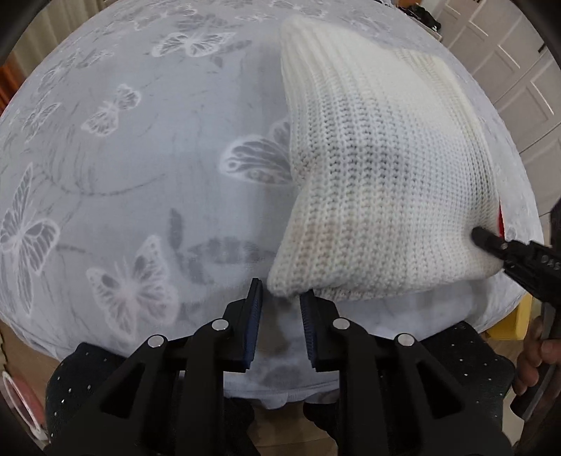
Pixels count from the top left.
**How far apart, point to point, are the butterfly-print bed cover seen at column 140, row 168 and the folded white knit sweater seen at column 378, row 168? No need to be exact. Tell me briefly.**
16 cm

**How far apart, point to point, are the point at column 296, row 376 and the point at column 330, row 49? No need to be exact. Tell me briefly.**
23 cm

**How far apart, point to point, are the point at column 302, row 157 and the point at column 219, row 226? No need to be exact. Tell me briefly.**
7 cm

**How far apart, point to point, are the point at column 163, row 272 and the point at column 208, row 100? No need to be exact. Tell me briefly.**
15 cm

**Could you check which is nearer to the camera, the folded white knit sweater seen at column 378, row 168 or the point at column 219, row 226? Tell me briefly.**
The folded white knit sweater seen at column 378, row 168, I think.

